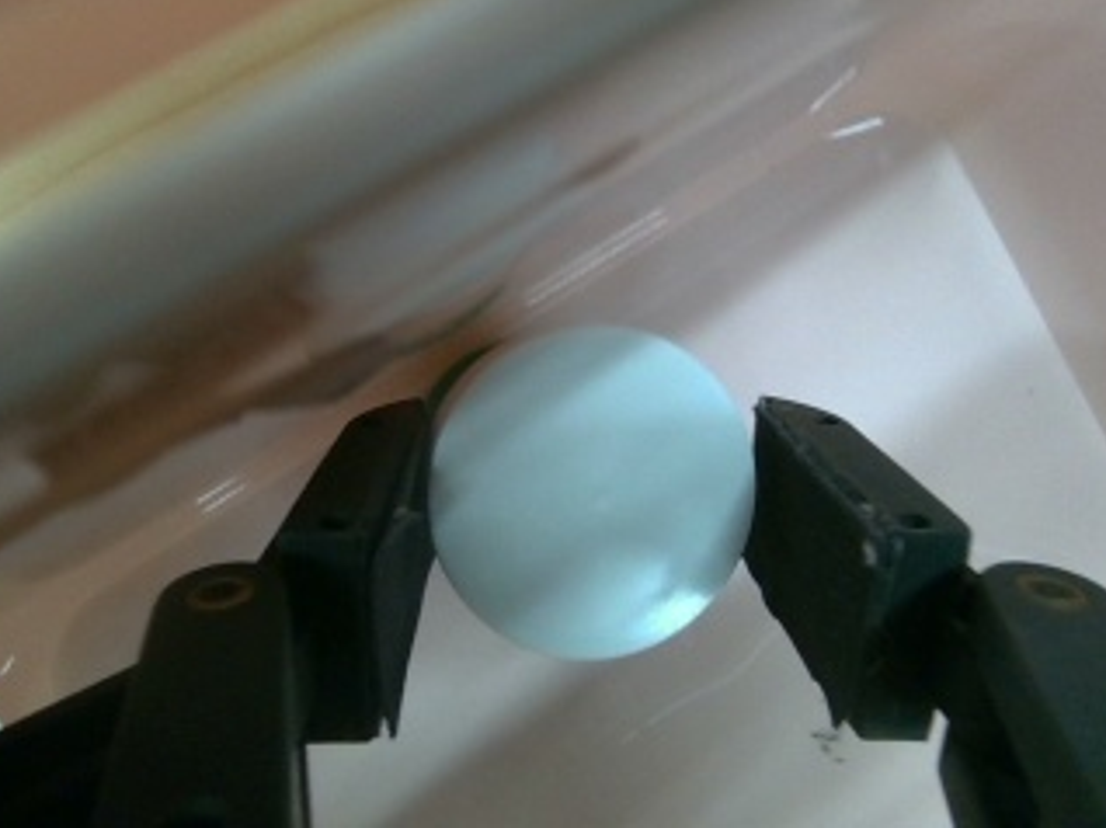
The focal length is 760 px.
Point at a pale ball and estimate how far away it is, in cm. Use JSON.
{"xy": [589, 495], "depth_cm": 8.4}
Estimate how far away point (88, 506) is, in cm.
12.6
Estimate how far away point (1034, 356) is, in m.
0.162
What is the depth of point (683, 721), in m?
0.152
